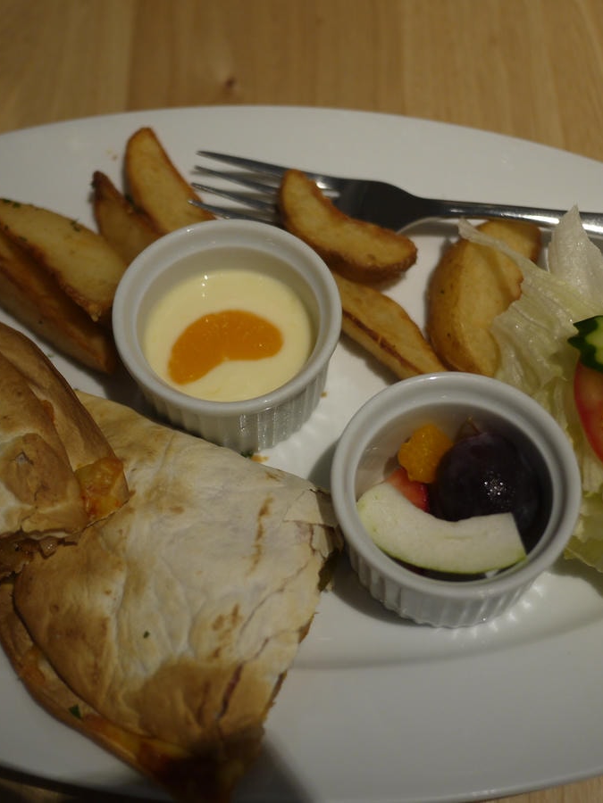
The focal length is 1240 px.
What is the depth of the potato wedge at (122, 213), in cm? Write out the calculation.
Edges: (92, 175), (154, 242)
Physical size ≈ 3.0 cm
Size in the image = √((154 - 92)² + (242 - 175)²) = 91 px
Distance from the camera = focal length · physical size / size in the image = 1240 · 3.0 / 91 = 40.9 cm
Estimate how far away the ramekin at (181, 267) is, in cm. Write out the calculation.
Edges: (240, 220), (240, 453)
Physical size ≈ 7.2 cm
Size in the image = 453 - 220 = 233 px
Distance from the camera = focal length · physical size / size in the image = 1240 · 7.2 / 233 = 38.3 cm
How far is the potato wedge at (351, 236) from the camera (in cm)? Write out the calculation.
Edges: (280, 184), (413, 265)
Physical size ≈ 5.0 cm
Size in the image = √((413 - 280)² + (265 - 184)²) = 156 px
Distance from the camera = focal length · physical size / size in the image = 1240 · 5.0 / 156 = 39.7 cm
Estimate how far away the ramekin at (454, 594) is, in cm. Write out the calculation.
Edges: (451, 371), (451, 628)
Physical size ≈ 7.3 cm
Size in the image = 628 - 371 = 257 px
Distance from the camera = focal length · physical size / size in the image = 1240 · 7.3 / 257 = 35.2 cm
